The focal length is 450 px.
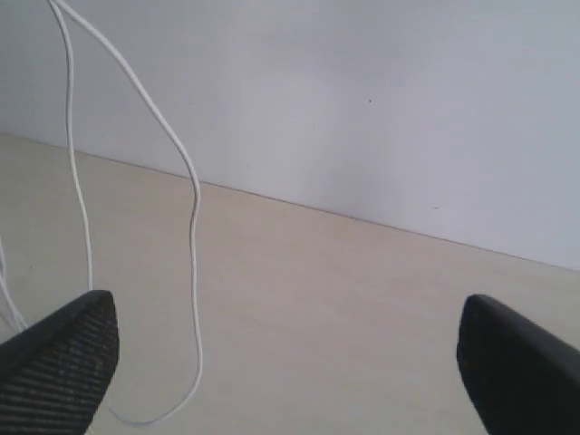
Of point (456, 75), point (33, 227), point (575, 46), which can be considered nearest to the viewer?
point (575, 46)

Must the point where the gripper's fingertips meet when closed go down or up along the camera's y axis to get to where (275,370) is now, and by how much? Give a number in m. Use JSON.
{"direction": "down", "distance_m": 0.121}

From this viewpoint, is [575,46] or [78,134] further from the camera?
[78,134]

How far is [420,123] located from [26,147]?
620mm

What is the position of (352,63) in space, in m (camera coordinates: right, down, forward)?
(0.066, -0.142, 0.467)

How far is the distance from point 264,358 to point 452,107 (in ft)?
1.00

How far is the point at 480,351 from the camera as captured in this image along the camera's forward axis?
9.3 cm

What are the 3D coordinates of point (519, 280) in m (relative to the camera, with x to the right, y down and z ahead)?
(0.252, 0.088, 0.490)

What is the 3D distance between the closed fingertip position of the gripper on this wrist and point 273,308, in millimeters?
348

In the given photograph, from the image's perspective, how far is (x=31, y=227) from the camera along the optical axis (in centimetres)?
56.6

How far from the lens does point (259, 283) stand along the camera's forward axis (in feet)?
1.60

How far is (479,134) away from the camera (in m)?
0.46

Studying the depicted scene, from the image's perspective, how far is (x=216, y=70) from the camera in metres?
0.54

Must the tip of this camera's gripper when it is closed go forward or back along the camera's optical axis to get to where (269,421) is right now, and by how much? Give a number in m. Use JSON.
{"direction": "forward", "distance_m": 0.244}

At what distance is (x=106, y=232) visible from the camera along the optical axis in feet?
1.83

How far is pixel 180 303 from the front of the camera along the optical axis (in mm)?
465

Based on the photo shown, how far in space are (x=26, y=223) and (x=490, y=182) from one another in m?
0.56

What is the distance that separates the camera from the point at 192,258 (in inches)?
20.32

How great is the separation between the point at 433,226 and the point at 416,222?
20 millimetres

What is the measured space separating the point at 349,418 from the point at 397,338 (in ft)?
0.31

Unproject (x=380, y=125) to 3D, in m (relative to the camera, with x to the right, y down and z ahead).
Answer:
(0.101, -0.082, 0.492)

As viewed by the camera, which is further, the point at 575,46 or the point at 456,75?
the point at 456,75

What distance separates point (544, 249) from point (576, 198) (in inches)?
2.88

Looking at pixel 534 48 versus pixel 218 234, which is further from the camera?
pixel 218 234

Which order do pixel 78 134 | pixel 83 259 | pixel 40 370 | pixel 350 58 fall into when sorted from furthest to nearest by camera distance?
1. pixel 78 134
2. pixel 83 259
3. pixel 350 58
4. pixel 40 370

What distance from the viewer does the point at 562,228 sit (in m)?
0.48

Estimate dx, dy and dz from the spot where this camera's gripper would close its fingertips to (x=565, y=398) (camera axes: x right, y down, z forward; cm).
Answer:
(4.4, -0.1, -5.0)
